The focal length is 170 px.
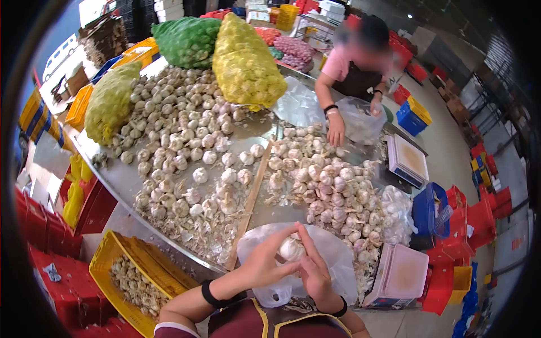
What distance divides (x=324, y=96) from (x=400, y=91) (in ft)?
11.091

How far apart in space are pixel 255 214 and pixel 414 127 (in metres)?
3.144

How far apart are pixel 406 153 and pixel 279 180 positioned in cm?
81.5

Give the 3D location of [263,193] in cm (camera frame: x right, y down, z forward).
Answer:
(-5.1, 9.1, 67.7)

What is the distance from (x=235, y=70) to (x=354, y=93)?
678mm

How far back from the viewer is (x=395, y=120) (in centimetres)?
243.6

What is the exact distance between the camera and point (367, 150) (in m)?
0.947

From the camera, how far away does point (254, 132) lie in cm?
80.8

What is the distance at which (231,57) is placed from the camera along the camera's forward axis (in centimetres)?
66.4

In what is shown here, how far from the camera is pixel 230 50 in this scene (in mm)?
709

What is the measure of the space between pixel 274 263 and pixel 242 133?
0.637 metres

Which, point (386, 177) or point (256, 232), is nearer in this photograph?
point (256, 232)

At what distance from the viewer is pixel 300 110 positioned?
906mm

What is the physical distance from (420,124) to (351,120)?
259.5cm

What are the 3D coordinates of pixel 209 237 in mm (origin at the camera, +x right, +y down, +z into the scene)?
(-240, 237, 550)

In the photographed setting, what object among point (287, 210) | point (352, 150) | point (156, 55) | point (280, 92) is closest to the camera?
point (287, 210)

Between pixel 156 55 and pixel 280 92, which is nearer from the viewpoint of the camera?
pixel 280 92

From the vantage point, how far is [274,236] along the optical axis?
30.0 cm

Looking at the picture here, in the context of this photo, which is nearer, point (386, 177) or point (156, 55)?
point (386, 177)

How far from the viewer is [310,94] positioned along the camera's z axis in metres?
1.001

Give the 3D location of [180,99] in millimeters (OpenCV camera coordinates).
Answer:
(-509, -375, 756)

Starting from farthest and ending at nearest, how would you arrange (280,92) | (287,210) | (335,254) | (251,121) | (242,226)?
(251,121), (280,92), (287,210), (242,226), (335,254)

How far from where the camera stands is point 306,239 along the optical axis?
29.8 cm
